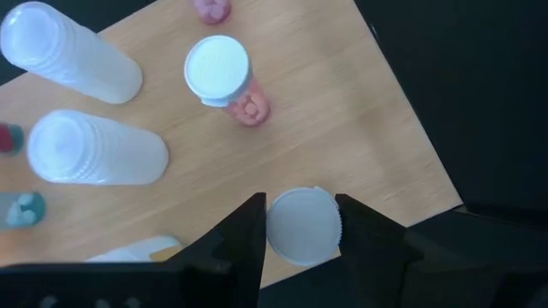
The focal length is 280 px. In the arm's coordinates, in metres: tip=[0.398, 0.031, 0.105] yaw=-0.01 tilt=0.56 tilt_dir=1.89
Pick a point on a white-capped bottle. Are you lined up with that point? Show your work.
White-capped bottle: pixel (301, 224)
Going straight down, the gripper lands at: (302, 204)
Gap right in the image ≈ 0.001 m
Gap up in the image ≈ -0.007 m
Image right, in the arm's axes = (cos(yaw), sin(yaw)) = (cos(-0.01), sin(-0.01)) = (1.000, -0.010)
Image up, in the arm's axes = (-sin(yaw), cos(yaw)) = (0.010, 1.000)
Move = gap right × image right + gap up × image up = 0.001 × (1.000, -0.010) + (-0.007) × (0.010, 1.000) = (0.001, -0.007) m
New position = tip + move = (0.398, 0.031) + (0.001, -0.007) = (0.399, 0.024) m
Distance to move = √(0.001² + (-0.007)²) = 0.007 m
Lined up (within 0.02 m)? 0.007 < 0.02, so yes
